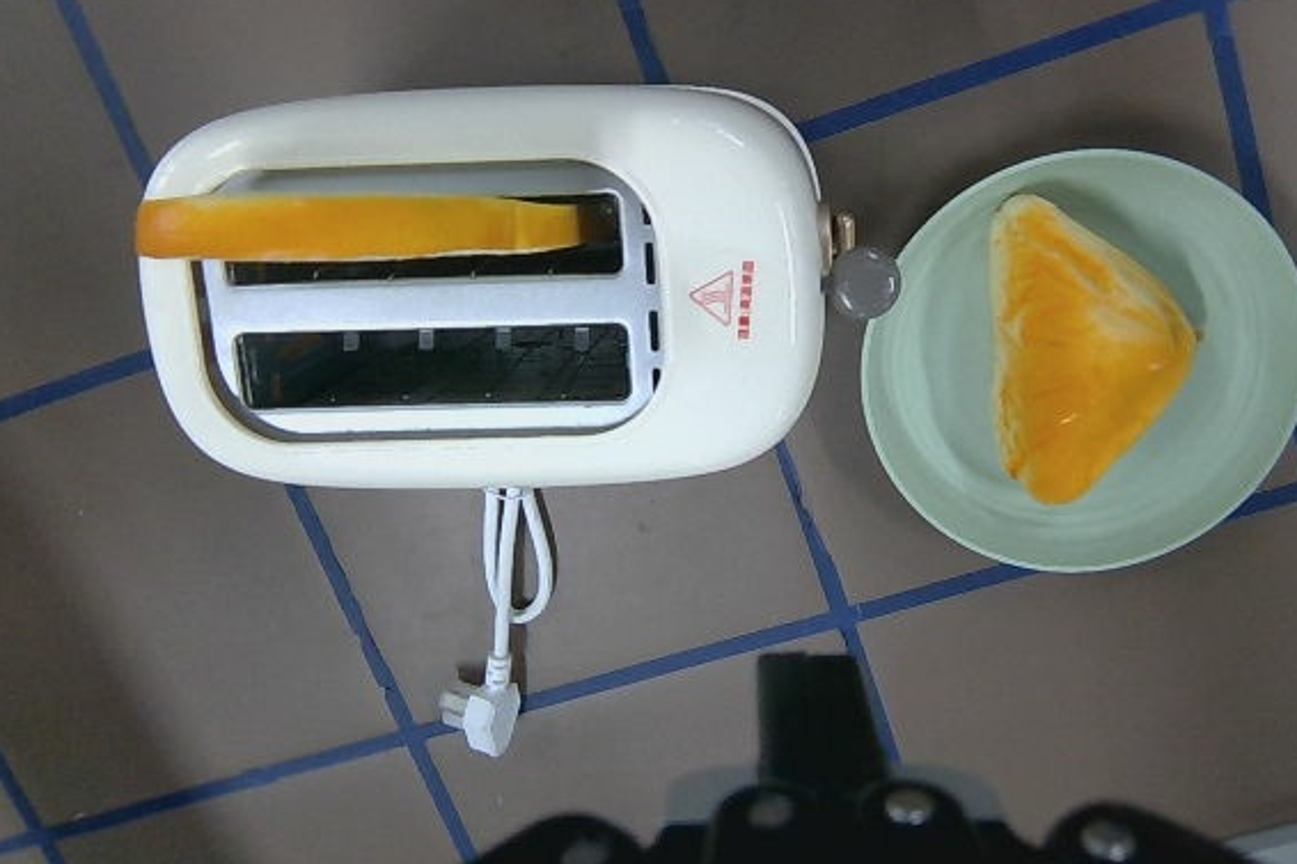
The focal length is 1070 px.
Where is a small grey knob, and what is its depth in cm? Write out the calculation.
Position in the image: (865, 283)
Edge pixels: (863, 246), (863, 319)
Apparent span = 319 - 246 = 73 px
True span ≈ 2.4 cm
Depth = focal length * true span / apparent span = 1070 * 2.4 / 73 = 35.2 cm
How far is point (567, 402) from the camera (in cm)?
35.0
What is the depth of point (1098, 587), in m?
0.53
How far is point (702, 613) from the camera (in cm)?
55.1
